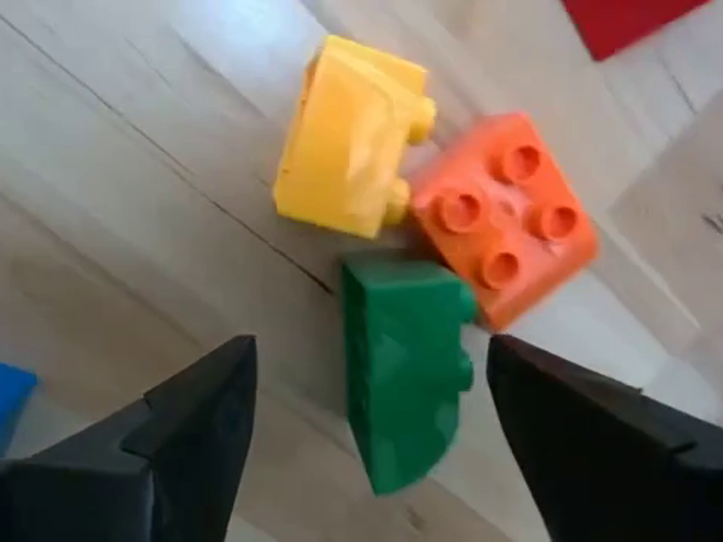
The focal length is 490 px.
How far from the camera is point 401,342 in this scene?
99 millimetres

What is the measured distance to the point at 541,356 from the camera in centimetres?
9.5

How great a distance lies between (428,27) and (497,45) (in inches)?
0.71

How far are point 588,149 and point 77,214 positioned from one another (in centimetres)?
12.9

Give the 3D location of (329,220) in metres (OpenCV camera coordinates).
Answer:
(-0.006, -0.009, 0.088)

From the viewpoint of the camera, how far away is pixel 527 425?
91 millimetres

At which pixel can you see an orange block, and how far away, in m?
(505, 213), 0.108 m

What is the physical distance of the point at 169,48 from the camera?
10.6cm

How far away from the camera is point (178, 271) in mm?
117

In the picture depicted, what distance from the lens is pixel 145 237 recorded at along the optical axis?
4.47 inches

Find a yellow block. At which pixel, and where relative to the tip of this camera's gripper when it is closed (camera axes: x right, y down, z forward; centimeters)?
(348, 137), offset (-0.7, -4.3, -2.3)

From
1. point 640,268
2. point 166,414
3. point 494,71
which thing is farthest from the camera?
point 640,268

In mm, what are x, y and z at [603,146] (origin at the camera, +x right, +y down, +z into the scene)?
(64, -33, 132)

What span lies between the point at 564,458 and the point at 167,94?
10.8 cm

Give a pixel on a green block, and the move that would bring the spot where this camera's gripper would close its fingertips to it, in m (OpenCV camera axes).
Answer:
(404, 369), offset (0.004, 0.001, -0.010)

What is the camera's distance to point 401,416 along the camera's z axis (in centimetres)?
10.2

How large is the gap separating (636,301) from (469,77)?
82mm

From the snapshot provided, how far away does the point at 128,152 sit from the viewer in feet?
0.357

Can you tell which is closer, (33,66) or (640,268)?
(33,66)

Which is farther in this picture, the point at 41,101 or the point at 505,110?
the point at 505,110
